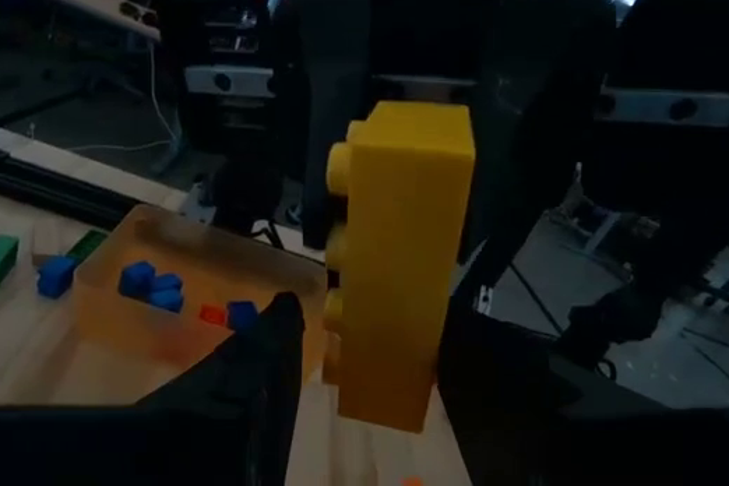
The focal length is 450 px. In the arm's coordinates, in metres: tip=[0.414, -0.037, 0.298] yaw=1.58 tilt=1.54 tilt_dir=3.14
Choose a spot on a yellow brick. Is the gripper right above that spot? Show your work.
Yellow brick: pixel (398, 263)
Where the gripper would land: (370, 317)
Offset right in the image ≈ -0.007 m (measured parallel to the ground, though from here the point appears right of the landing spot)
Offset up in the image ≈ -0.020 m (measured parallel to the ground, though from here the point appears above the landing spot)
Image right, in the arm's axes = (cos(yaw), sin(yaw)) = (cos(1.58), sin(1.58)) = (-0.009, 1.000)
Image up, in the arm's axes = (-sin(yaw), cos(yaw)) = (-1.000, -0.009)
Move = offset right × image right + offset up × image up = -0.007 × (-0.009, 1.000) + (-0.020) × (-1.000, -0.009) = (0.020, -0.007) m
Target = tip + move = (0.414, -0.037) + (0.020, -0.007) = (0.434, -0.044) m
Distance to move = √(0.020² + (-0.007)²) = 0.021 m
Lined up (within 0.02 m)? 0.021 ≥ 0.02, so no
